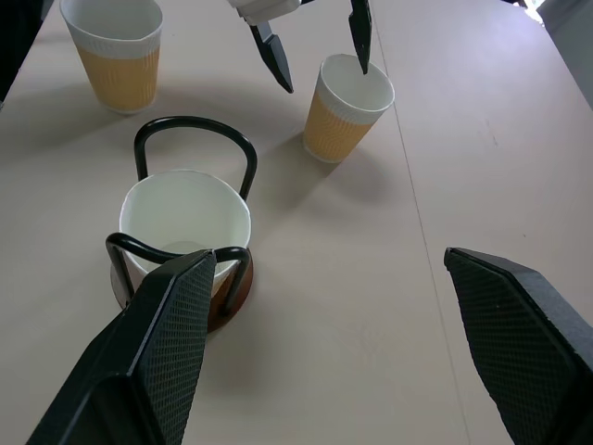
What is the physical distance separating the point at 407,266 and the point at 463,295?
0.268m

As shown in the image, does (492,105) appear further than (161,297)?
Yes

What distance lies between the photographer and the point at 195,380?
0.276ft

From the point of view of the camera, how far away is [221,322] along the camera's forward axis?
268 millimetres

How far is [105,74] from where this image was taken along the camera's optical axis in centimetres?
30.1

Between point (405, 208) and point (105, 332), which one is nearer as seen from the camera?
point (105, 332)

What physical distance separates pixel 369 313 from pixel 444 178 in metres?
0.206

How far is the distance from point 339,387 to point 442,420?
9.3cm

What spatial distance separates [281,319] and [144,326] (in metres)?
0.234

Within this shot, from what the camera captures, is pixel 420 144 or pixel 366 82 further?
pixel 420 144

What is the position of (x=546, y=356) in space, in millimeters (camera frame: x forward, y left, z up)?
(63, -45, -23)

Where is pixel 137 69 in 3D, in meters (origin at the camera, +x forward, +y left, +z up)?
(0.305, 0.131, 0.130)

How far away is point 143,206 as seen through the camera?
21.2cm

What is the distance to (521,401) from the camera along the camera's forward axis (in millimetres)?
70

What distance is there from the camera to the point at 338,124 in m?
0.336

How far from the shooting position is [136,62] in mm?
297

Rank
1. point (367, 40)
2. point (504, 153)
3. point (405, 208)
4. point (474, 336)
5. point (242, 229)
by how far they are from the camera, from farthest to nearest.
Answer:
point (504, 153) > point (405, 208) > point (367, 40) > point (242, 229) > point (474, 336)

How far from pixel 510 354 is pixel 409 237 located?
30.7 cm

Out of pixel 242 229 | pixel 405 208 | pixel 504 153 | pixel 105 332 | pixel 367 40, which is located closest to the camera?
pixel 105 332

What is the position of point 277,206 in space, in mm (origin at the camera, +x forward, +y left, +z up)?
(340, 14, 16)

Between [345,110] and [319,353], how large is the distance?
0.206m

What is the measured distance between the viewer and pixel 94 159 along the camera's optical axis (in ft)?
1.021

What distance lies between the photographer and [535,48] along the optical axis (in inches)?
26.95
